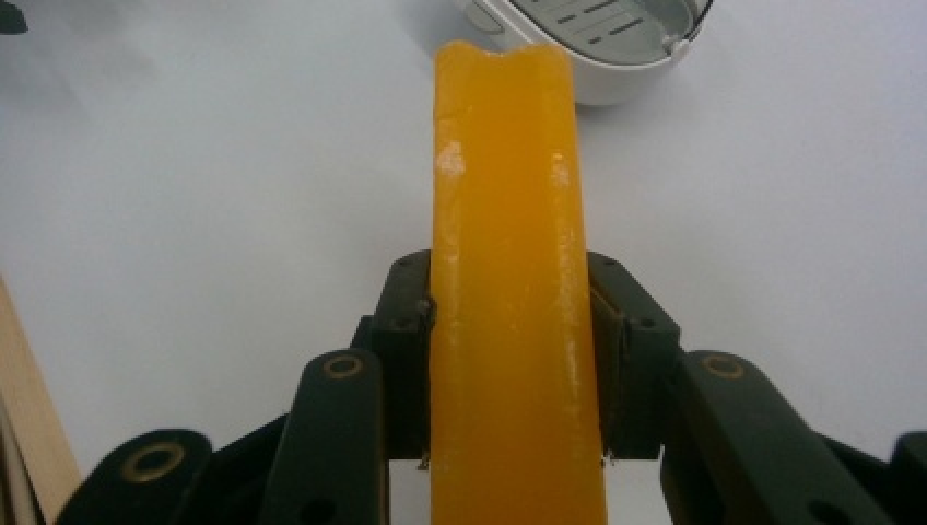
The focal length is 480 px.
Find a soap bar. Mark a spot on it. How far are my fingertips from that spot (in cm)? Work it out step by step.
Where the fingertips would meet: pixel (500, 289), depth ≈ 11.2 cm
Soap bar: pixel (517, 442), depth ≈ 7.6 cm
Ahead = object depth - fingertip depth = 7.6 - 11.2 = -3.6 cm
Right of the fingertips ≈ 0.0 cm
Down from the fingertips ≈ 2.3 cm
Distance = √(ahead² + right² + down²) = √((-3.6)² + 0.0² + 2.3²) = 4.3 cm
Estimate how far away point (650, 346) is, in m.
0.074
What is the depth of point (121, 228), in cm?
23.0
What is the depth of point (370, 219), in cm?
22.5
